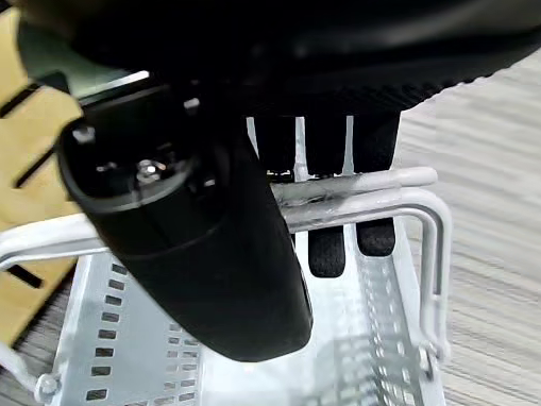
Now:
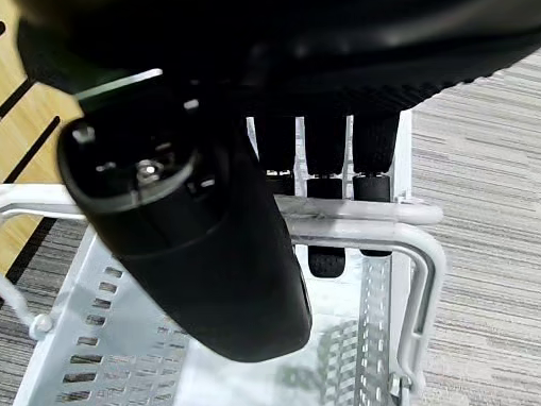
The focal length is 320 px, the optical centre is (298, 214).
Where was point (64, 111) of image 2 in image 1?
hidden
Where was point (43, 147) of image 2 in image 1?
hidden
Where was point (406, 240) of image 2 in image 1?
moved
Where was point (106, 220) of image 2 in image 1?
on the gripper
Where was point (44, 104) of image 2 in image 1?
hidden
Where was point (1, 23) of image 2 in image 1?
hidden
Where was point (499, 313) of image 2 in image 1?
out of view
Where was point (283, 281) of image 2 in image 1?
on the gripper
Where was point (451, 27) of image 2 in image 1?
on the gripper
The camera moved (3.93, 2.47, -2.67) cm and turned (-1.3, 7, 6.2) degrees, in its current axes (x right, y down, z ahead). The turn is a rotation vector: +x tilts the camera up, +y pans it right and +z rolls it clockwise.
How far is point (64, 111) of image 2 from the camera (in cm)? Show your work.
In image 1: hidden, so can't triangulate
Depth by eye ≈ 61.6 cm
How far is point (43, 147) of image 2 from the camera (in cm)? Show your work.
In image 1: hidden, so can't triangulate
Depth by eye ≈ 57.9 cm
